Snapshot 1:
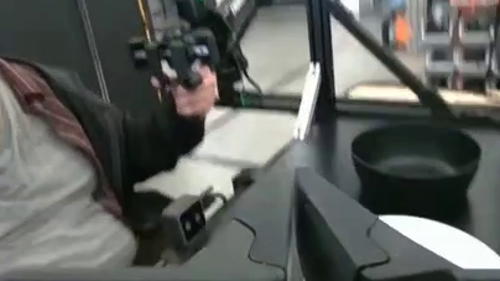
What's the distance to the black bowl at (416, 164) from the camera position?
57.6 centimetres
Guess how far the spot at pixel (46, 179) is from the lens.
55.8 centimetres
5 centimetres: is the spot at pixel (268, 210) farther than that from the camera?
yep
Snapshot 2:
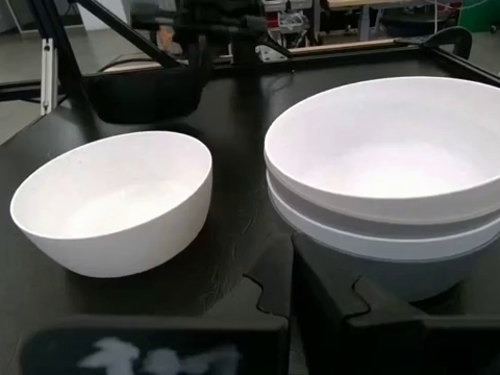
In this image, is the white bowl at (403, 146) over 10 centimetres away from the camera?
yep
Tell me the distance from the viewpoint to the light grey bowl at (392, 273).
18.9 centimetres
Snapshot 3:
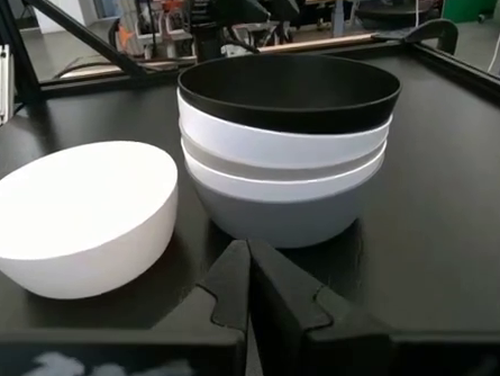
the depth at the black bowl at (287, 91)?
34.8 centimetres
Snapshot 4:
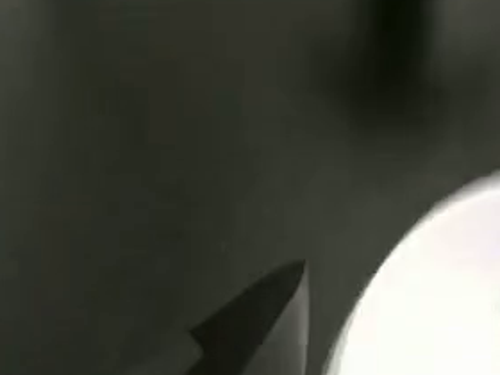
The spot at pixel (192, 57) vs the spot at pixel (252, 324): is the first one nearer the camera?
nope
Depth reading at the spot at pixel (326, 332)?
27.8 centimetres
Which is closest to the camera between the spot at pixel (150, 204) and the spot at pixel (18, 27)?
the spot at pixel (150, 204)
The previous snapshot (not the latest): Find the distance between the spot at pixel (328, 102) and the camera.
34.0 centimetres
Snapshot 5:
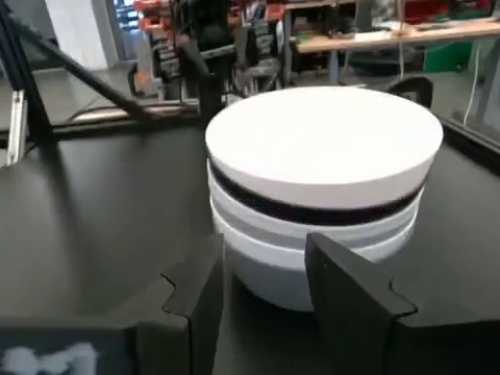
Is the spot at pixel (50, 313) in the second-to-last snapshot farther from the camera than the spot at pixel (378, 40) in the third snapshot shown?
nope
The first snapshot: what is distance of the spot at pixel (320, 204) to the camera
8.2 centimetres
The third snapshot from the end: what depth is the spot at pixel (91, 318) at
24.1 centimetres
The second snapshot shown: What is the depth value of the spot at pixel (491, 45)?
345.0 centimetres
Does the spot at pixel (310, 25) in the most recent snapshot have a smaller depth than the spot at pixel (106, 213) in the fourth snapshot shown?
nope
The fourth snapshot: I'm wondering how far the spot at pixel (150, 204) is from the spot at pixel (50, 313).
7.1 centimetres
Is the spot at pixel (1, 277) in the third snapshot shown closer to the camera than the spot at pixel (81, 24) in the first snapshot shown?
yep
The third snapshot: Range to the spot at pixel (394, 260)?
27.5 centimetres
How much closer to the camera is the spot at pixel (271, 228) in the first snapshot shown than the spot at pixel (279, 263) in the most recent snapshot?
14.3 centimetres
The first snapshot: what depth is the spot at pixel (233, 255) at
6.2 centimetres
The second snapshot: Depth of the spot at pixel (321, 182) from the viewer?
26.9 centimetres
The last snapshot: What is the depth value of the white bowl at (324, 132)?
22.0 centimetres
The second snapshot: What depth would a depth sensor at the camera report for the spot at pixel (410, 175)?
27.4 centimetres
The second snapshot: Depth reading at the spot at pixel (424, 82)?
25.4 centimetres
